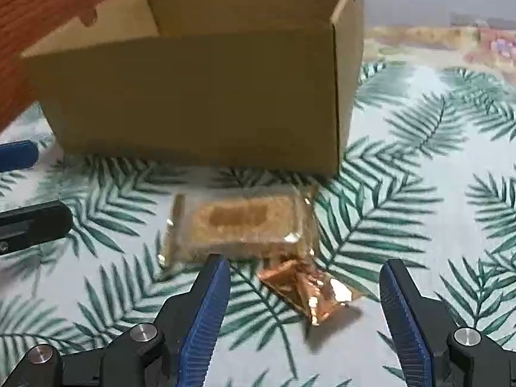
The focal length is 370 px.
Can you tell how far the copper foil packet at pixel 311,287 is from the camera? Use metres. about 0.193 metres
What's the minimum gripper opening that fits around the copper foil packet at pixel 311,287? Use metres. about 0.028 metres
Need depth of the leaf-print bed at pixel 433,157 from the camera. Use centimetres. about 29.5 centimetres
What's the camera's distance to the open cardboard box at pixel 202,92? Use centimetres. about 25.2 centimetres
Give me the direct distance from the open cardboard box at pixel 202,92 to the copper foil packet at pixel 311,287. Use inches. about 6.1 inches
